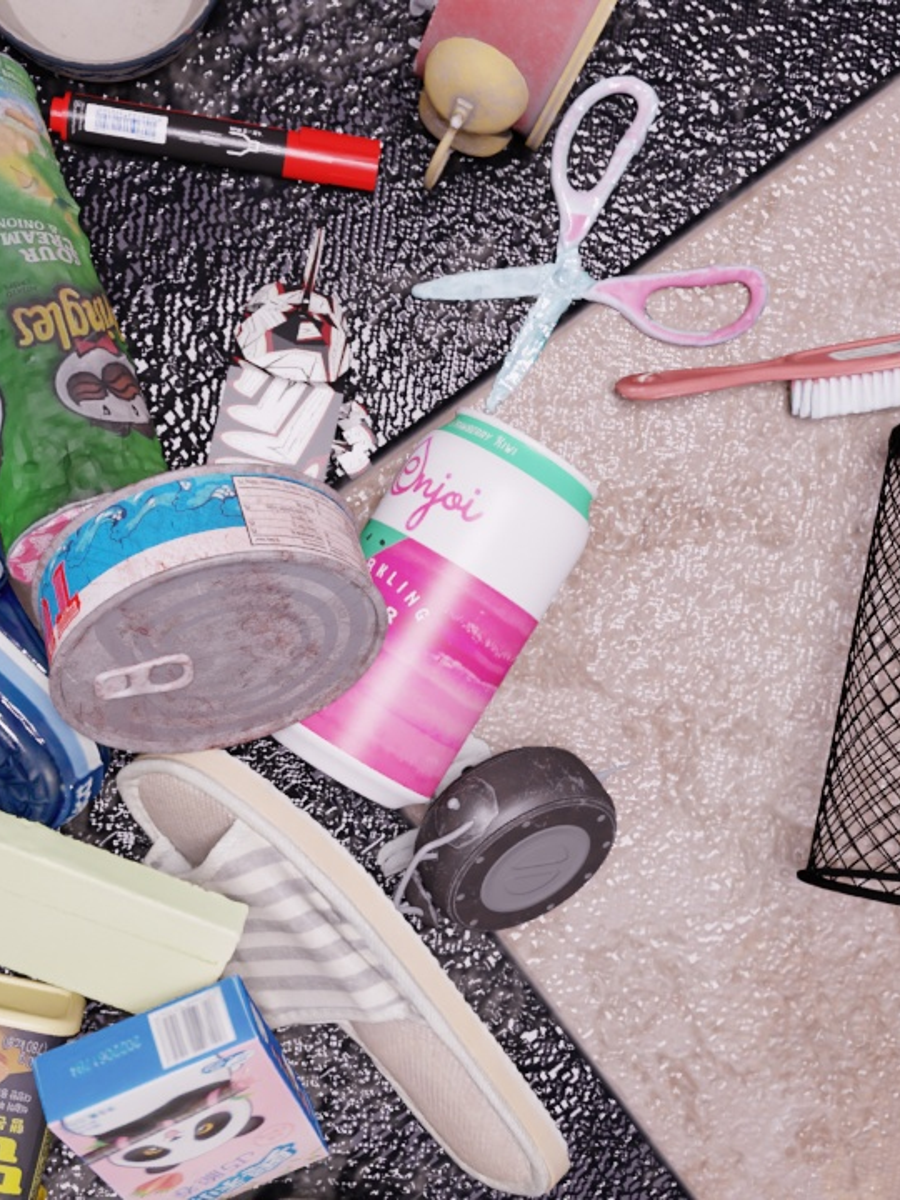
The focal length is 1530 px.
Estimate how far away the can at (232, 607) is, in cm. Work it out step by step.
Edge pixels: (31, 610), (385, 607)
Real size parallel to the image plane ≈ 13.6 cm
Size in the image = √((385 − 31)² + (610 − 607)²) = 354 px
Distance from the camera = focal length × real size ÷ size in the image = 1530 × 13.6 ÷ 354 = 58.8 cm
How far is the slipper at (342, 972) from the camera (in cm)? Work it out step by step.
Edge pixels: (171, 756), (518, 1195)
Real size parallel to the image plane ≈ 24.6 cm
Size in the image = √((518 − 171)² + (1195 − 756)²) = 560 px
Distance from the camera = focal length × real size ÷ size in the image = 1530 × 24.6 ÷ 560 = 67.2 cm
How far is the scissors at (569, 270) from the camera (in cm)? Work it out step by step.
Edge pixels: (490, 412), (736, 267)
Real size parallel to the image plane ≈ 13.4 cm
Size in the image = √((736 − 490)² + (412 − 267)²) = 286 px
Distance from the camera = focal length × real size ÷ size in the image = 1530 × 13.4 ÷ 286 = 71.7 cm
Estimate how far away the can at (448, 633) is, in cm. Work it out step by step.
Edge pixels: (530, 438), (335, 780)
Real size parallel to the image plane ≈ 17.4 cm
Size in the image = √((530 − 335)² + (780 − 438)²) = 394 px
Distance from the camera = focal length × real size ÷ size in the image = 1530 × 17.4 ÷ 394 = 67.6 cm
